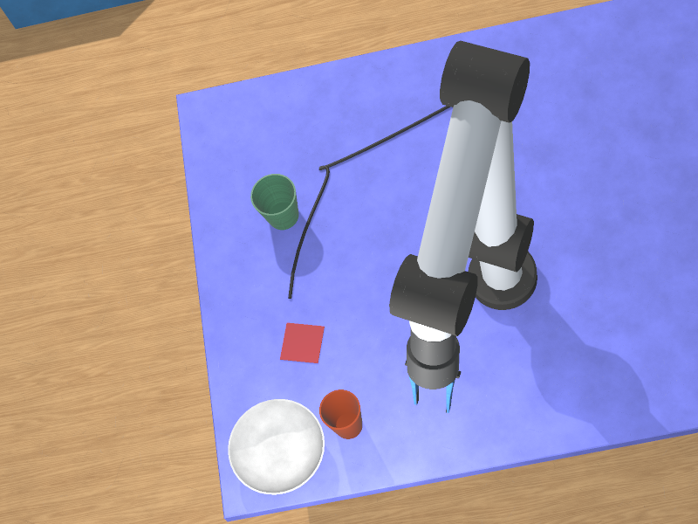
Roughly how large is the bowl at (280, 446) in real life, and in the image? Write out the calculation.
Actual size ≈ 16.7 cm
Opposite edges: (229, 446), (324, 446)
Size in pixels = 324 - 229 = 95 px
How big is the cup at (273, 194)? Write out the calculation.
Actual size ≈ 10.5 cm
Opposite edges: (259, 179), (297, 220)
Size in pixels = √((297 - 259)² + (220 - 179)²) = 56 px
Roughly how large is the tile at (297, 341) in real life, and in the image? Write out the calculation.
Actual size ≈ 6.8 cm
Opposite edges: (283, 340), (320, 344)
Size in pixels = √((320 - 283)² + (344 - 340)²) = 37 px
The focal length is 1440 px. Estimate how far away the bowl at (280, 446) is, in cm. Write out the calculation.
Distance = focal length × actual size / size in pixels = 1440 × 16.7 / 95 = 253.1 cm
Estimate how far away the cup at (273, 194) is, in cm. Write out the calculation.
Distance = focal length × actual size / size in pixels = 1440 × 10.5 / 56 = 270.0 cm
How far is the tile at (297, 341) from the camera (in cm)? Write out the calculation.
Distance = focal length × actual size / size in pixels = 1440 × 6.8 / 37 = 264.6 cm
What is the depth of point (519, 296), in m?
2.54
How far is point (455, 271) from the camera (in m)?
2.04
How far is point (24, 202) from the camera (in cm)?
363.2
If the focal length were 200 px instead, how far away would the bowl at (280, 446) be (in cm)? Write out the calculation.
Distance = focal length × actual size / size in pixels = 200 × 16.7 / 95 = 35.2 cm
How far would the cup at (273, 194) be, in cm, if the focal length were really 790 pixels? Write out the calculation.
Distance = focal length × actual size / size in pixels = 790 × 10.5 / 56 = 148.1 cm
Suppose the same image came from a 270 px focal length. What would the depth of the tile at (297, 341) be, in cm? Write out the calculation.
Distance = focal length × actual size / size in pixels = 270 × 6.8 / 37 = 49.6 cm
